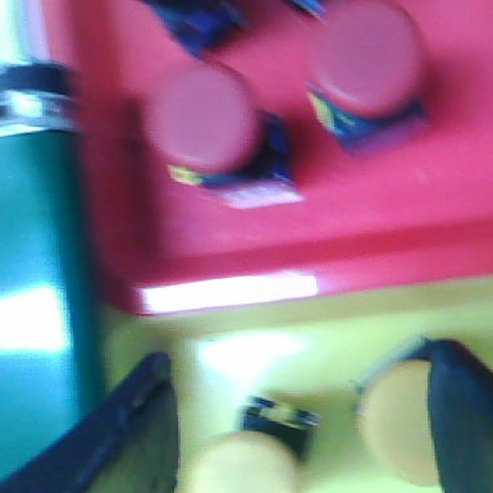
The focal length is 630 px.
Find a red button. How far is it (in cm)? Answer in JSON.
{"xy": [201, 114], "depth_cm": 21.4}
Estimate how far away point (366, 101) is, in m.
0.210
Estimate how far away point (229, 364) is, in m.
0.285
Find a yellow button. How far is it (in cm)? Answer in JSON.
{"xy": [395, 424], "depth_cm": 20.5}
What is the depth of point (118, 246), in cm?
26.8
